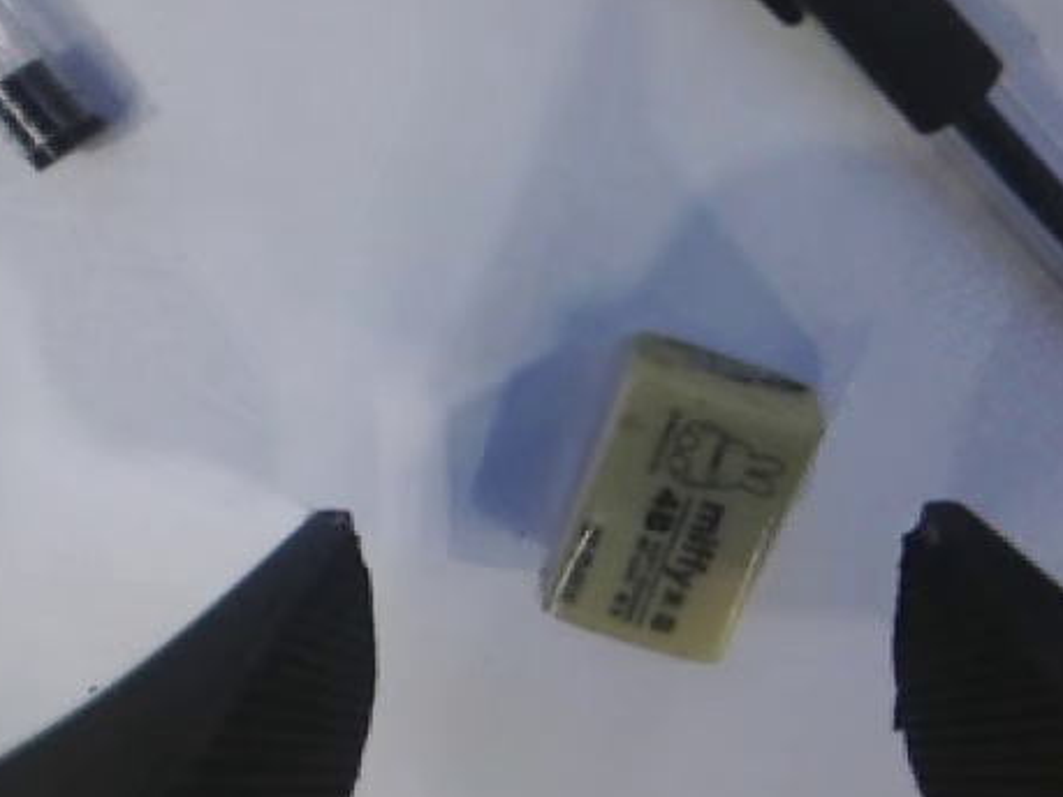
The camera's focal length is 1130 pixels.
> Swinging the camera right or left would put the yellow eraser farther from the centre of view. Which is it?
left
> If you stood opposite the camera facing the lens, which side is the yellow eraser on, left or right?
left
